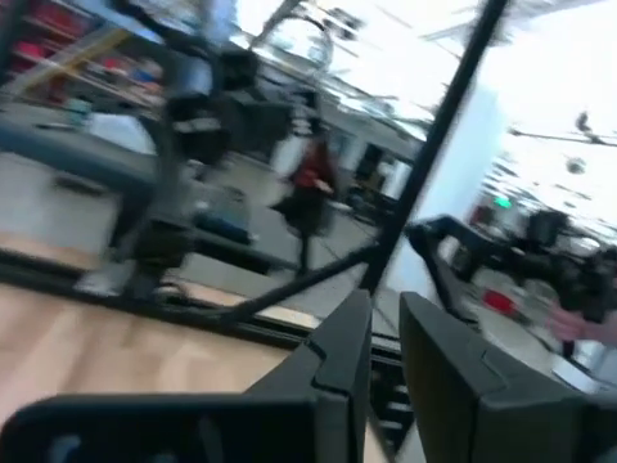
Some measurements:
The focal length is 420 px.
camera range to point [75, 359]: 538 mm
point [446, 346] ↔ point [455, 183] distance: 3240 mm
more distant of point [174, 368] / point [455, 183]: point [455, 183]
